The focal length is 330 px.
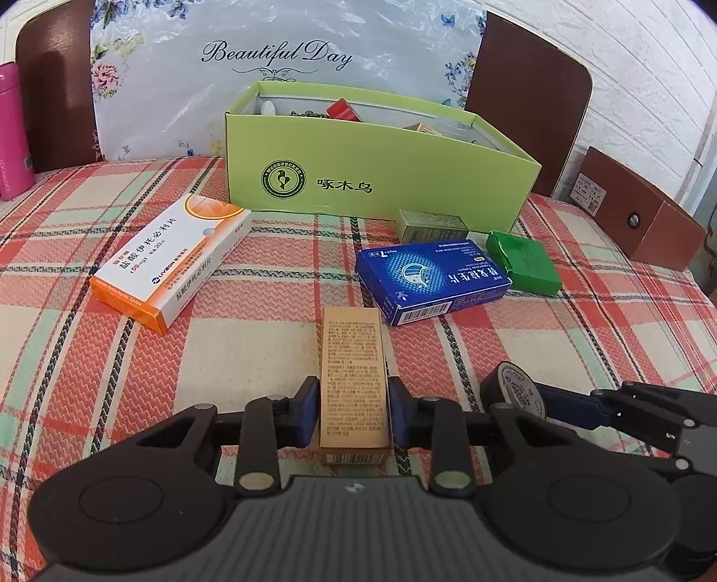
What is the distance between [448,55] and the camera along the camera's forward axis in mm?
307

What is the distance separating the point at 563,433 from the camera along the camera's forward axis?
0.073 m

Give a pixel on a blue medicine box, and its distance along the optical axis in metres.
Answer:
[430,278], 0.218 metres

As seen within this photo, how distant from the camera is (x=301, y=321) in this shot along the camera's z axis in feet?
0.647

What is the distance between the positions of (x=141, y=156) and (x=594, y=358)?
0.550 metres

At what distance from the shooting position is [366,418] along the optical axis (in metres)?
0.127

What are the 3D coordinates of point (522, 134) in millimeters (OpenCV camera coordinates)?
(242, -242, 388)

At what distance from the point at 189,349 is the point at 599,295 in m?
0.379

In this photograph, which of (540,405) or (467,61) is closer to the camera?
(540,405)

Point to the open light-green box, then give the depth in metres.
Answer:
(381, 179), 0.259 metres

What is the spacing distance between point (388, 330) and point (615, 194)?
459 mm

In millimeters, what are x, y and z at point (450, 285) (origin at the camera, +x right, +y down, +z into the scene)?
(65, -12, 217)

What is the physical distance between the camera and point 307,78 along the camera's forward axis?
316 mm

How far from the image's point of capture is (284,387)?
166mm

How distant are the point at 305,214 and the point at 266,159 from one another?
0.201 ft

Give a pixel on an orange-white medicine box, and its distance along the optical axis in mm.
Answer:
(175, 260), 188 mm

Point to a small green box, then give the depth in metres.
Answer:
(524, 262), 0.265 metres

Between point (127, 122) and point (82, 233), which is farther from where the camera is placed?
point (127, 122)

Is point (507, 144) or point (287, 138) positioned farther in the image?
point (507, 144)

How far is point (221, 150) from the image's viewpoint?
36.3 centimetres

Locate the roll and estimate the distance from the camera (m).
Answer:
(516,387), 0.163 m

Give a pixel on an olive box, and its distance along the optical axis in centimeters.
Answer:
(433, 226), 26.1 centimeters

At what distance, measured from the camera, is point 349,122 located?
0.220 m
